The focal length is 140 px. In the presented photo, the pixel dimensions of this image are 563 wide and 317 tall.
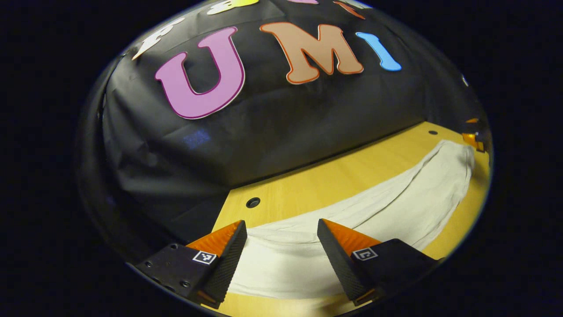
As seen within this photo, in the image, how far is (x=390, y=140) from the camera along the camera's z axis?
0.47 m

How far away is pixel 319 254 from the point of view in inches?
7.47

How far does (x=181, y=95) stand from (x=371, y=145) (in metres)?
0.72

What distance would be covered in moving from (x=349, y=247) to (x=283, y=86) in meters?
0.42

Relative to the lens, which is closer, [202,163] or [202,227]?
[202,163]

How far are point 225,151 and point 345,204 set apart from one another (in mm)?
383

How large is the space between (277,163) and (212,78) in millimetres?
372

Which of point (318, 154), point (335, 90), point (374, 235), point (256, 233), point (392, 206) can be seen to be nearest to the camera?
point (374, 235)

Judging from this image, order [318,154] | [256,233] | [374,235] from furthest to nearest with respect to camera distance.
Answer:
[318,154], [256,233], [374,235]

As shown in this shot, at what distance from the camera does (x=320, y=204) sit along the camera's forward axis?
0.33 meters

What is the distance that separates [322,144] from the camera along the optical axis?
1.516ft

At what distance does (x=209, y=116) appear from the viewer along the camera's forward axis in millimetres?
353

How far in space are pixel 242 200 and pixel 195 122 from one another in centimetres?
32.6

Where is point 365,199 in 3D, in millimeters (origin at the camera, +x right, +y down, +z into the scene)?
(197, 100, 276)

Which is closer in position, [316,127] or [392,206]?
[392,206]

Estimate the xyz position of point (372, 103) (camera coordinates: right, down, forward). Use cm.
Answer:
(34.2, -24.6, 40.2)

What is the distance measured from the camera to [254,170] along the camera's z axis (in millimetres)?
474

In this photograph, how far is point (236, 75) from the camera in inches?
11.97

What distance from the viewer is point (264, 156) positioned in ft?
1.48

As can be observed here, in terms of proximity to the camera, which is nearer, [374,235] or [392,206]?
[374,235]

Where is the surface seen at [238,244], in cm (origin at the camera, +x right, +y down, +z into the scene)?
(-3.9, 8.6, 10.3)

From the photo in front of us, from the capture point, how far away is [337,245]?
84 millimetres

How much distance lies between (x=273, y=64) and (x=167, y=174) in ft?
1.80
